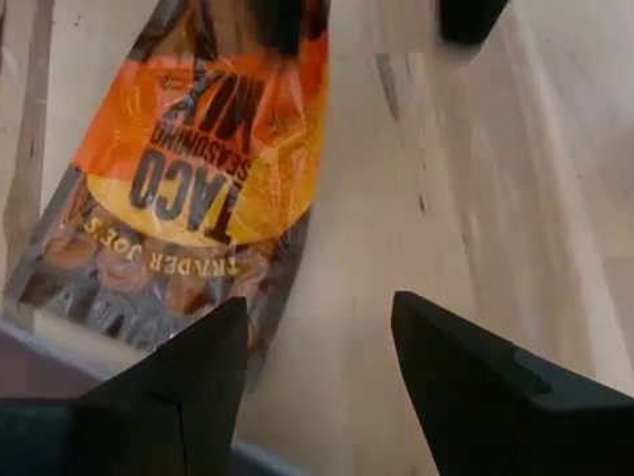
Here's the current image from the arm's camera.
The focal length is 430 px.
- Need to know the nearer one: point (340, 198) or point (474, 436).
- Point (474, 436).
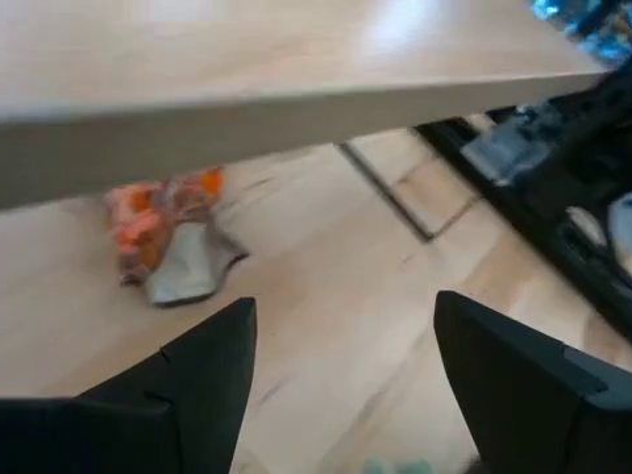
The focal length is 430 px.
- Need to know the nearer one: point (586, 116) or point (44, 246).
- Point (44, 246).
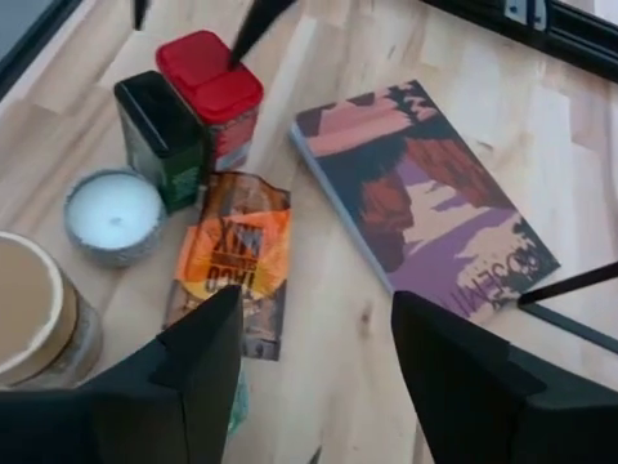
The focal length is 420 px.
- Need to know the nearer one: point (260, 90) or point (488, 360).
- Point (488, 360).
